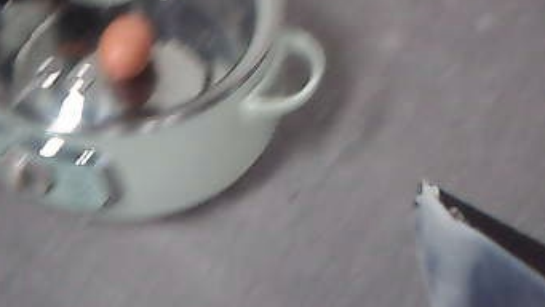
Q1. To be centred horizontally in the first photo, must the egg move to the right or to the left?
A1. right

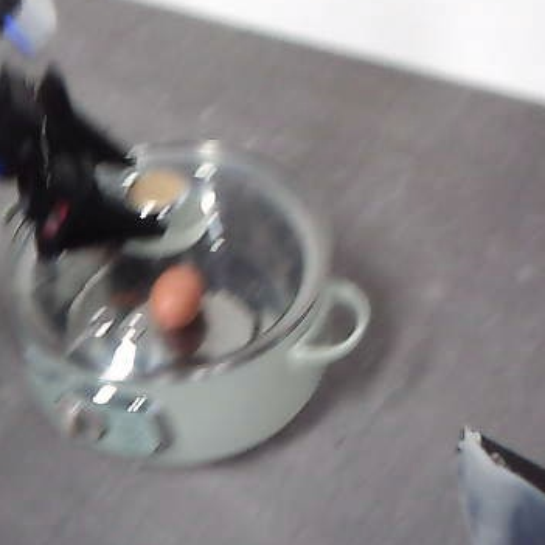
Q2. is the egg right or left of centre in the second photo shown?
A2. left

